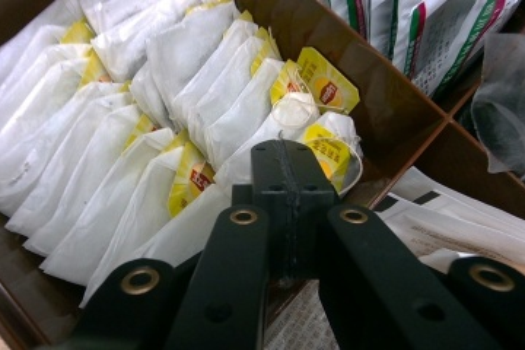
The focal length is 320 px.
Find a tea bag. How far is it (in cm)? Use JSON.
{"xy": [70, 264], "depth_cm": 8.9}
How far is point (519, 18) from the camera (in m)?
0.123
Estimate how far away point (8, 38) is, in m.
0.103
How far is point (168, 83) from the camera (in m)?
0.108
